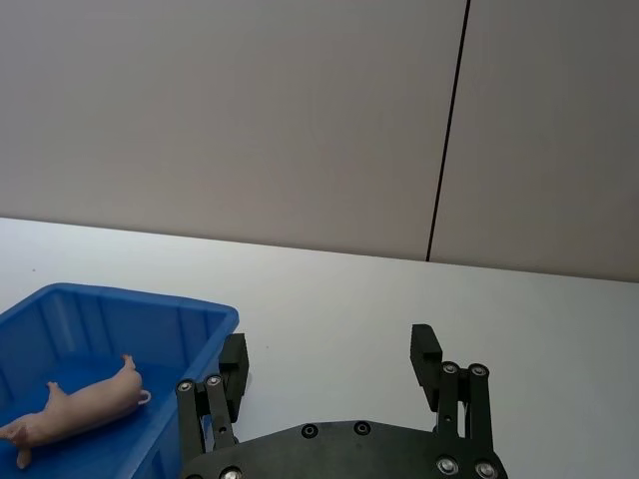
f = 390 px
> Please estimate how far the spot at (x=131, y=71) lies from the spot at (x=348, y=213). Report lengths in cm. No need to be exact.
35 cm
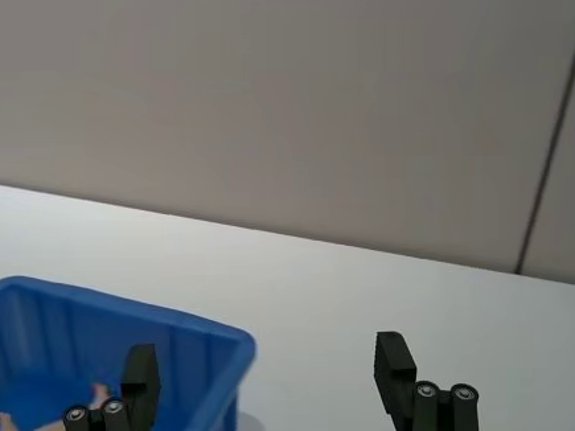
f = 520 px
> Please estimate how far the spot at (x=17, y=105) lies from the spot at (x=235, y=384). Report lengths in cm. No need to be exact.
49 cm
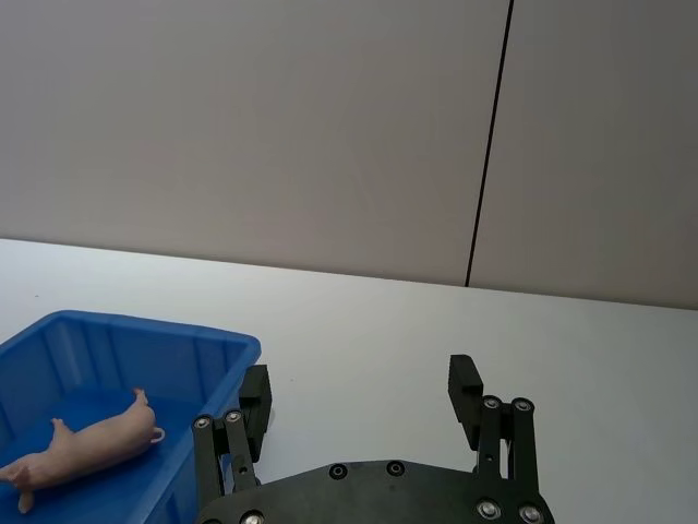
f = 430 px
> Please estimate how far the spot at (x=510, y=293) lies from the spot at (x=134, y=231). Report lengths in cm. No need to be exact.
53 cm
